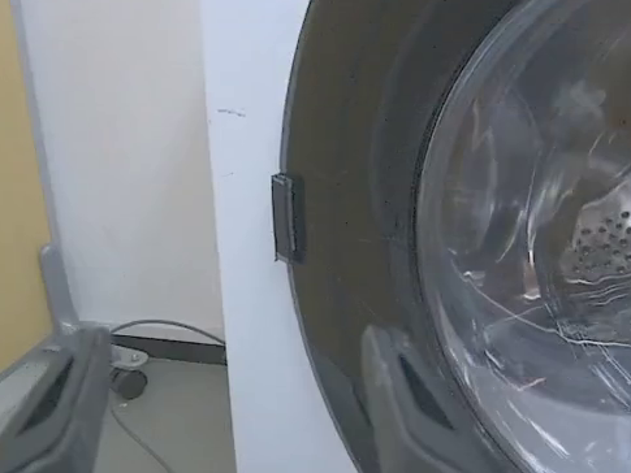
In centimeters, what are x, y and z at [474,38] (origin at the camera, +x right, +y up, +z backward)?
(9.1, 11.5, -39.5)

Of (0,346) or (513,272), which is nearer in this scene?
(513,272)

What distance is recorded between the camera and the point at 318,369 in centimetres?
45.7

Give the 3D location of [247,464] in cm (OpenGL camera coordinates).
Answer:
(-6.1, -20.5, -54.9)

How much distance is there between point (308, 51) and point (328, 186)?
0.083 meters

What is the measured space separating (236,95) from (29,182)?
29.20 inches

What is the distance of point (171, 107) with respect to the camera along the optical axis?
1.018 m

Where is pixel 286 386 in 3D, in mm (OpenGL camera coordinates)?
(-24, -123, -510)

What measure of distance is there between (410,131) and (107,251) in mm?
847

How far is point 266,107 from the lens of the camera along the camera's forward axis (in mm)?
436

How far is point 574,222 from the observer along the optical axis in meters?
0.463

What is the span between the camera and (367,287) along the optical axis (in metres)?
0.438

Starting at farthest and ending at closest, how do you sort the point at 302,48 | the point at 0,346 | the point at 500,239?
1. the point at 0,346
2. the point at 500,239
3. the point at 302,48

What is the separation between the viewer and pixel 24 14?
1.009m

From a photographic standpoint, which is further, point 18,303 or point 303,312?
point 18,303

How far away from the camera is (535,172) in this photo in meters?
0.451

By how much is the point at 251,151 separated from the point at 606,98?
0.751 ft

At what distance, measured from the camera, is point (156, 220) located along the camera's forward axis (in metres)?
1.092

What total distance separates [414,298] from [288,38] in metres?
0.194

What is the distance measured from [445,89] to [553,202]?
4.71 inches

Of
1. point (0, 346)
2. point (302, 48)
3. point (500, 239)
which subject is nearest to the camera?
point (302, 48)

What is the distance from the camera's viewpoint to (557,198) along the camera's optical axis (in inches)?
18.08

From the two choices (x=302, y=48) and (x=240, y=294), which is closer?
(x=302, y=48)
